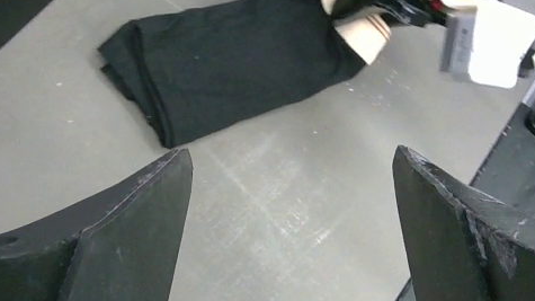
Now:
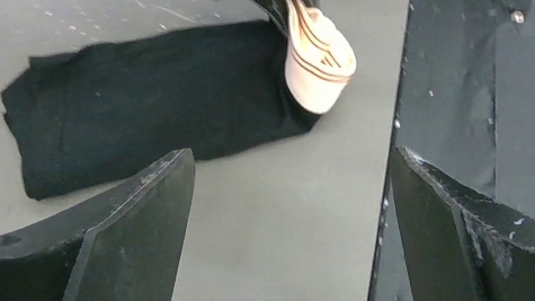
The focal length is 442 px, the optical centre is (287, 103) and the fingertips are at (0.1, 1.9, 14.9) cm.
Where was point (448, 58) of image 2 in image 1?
[509, 186]
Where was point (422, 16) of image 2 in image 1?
[508, 145]
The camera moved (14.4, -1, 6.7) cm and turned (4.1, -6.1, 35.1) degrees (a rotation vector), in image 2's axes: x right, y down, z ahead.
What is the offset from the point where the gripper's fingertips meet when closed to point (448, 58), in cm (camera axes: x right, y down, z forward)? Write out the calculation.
Match in image 1: (509, 186)
Lens distortion: small
Without the rotation = (509, 186) rotated by (-4.1, 6.1, -35.1) degrees = (588, 55)
Shift in x = 588 − 448 = 140 px
Pixels from centre = 588 − 287 = 301 px
Depth = (focal length × move right − pixels from centre × move ahead) ÷ shift = (442 × 14.4 − 301 × 6.7) ÷ 140 = (6364.8 − 2016.7) ÷ 140 = 4348.1 ÷ 140 = 31.1 cm
Right of the camera = (x − centre x) × depth ÷ focal length = (448 − 287) × 31.1 ÷ 442 = 11.3 cm
Down from the camera = (y − centre y) × depth ÷ focal length = (58 − 103) × 31.1 ÷ 442 = -3.2 cm
From the fingertips = (right, down, depth) − fingertips = (11.3, -3.2, 31.1) − (0.1, 1.9, 14.9) = (11.2, -5.1, 16.2) cm
Between the fingers? no
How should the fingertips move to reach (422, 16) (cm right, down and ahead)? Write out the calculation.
Match in image 1: (508, 145)
Lens distortion: small
Without the rotation = (508, 145) rotated by (-4.1, 6.1, -35.1) degrees = (559, 21)
Shift in x = 559 − 422 = 137 px
Pixels from centre = 559 − 287 = 272 px
Depth = (focal length × move right − pixels from centre × move ahead) ÷ shift = (442 × 14.4 − 272 × 6.7) ÷ 137 = (6364.8 − 1822.4) ÷ 137 = 4542.4 ÷ 137 = 33.2 cm
Right of the camera = (x − centre x) × depth ÷ focal length = (422 − 287) × 33.2 ÷ 442 = 10.1 cm
Down from the camera = (y − centre y) × depth ÷ focal length = (16 − 103) × 33.2 ÷ 442 = -6.5 cm
From the fingertips = (right, down, depth) − fingertips = (10.1, -6.5, 33.2) − (0.1, 1.9, 14.9) = (10.0, -8.4, 18.3) cm
Between the fingers? no
